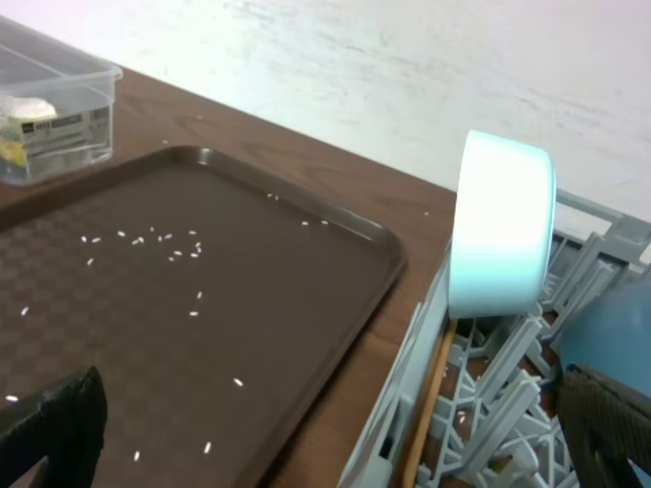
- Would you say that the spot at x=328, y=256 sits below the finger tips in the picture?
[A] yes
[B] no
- [B]
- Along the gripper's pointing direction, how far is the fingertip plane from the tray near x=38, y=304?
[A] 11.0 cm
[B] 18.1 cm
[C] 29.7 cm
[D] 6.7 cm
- [B]
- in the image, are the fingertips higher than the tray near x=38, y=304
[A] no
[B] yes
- [A]
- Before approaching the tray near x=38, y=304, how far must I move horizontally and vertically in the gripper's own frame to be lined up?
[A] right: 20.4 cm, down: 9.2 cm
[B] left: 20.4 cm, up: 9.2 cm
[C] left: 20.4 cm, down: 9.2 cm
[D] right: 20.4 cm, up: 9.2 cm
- [C]
